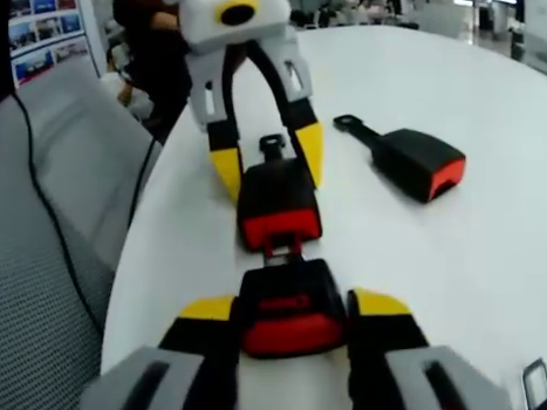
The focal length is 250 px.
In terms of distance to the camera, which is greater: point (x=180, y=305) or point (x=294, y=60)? point (x=294, y=60)
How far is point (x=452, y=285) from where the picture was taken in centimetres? 11.2
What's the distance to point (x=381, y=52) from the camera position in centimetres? 53.1
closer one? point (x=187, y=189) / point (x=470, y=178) point (x=470, y=178)
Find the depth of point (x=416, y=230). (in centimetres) 14.6
